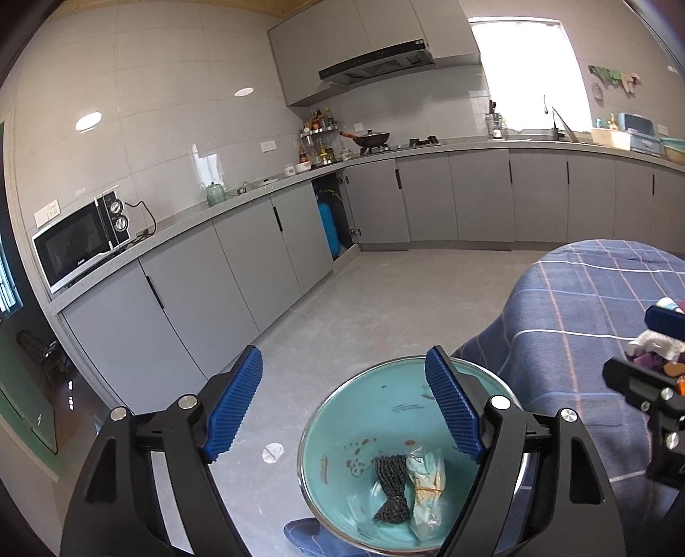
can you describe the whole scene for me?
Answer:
it's a kitchen with grey cabinets running along the walls, a microwave on the left end of the counter and a wok on the stove under a range hood. in front there's a teal bin with a couple of things inside, next to something covered in a blue plaid cloth. black gripper fingers with blue ridged pads reach in from the bottom of the view.
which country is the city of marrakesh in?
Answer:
marrakesh is in morocco.
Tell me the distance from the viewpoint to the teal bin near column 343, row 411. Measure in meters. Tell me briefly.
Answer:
It's 0.282 metres away.
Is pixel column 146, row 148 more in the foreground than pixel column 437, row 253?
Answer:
Yes.
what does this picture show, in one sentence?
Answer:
a wide-angle view of a grey kitchen, with a robot-style gripper over an open teal container beside a blue plaid cloth.
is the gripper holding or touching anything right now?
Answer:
no, the gripper in the middle is open and doesn't seem to be holding anything.
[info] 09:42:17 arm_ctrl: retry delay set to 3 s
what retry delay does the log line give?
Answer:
the retry delay is 3 s.
